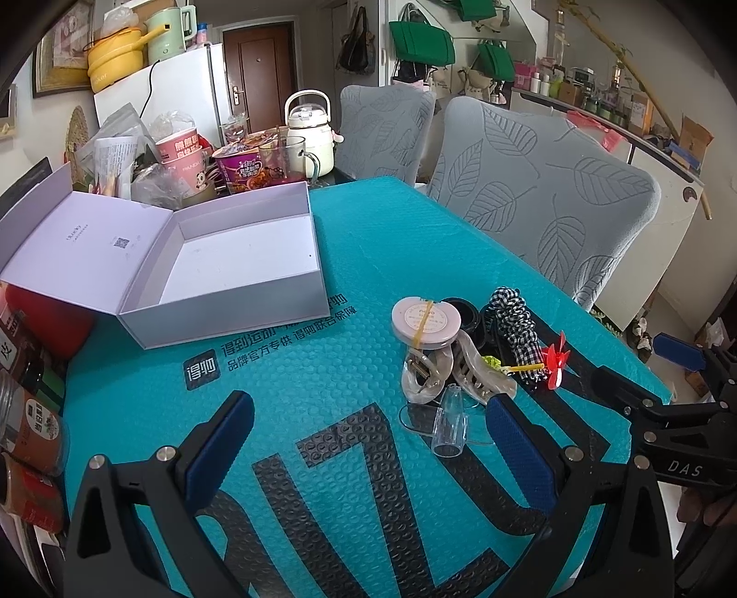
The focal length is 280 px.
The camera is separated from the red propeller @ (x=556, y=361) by 206 mm.
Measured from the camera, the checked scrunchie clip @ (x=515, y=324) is 229 mm away.
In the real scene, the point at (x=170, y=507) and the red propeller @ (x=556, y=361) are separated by 269 mm, point to point.
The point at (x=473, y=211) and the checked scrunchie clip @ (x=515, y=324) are 345 mm apart.
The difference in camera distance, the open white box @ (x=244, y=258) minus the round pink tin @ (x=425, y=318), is 128 mm.
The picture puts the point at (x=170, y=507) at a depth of 42 mm.
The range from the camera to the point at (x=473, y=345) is 211 mm.
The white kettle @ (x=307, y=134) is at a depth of 475 mm.
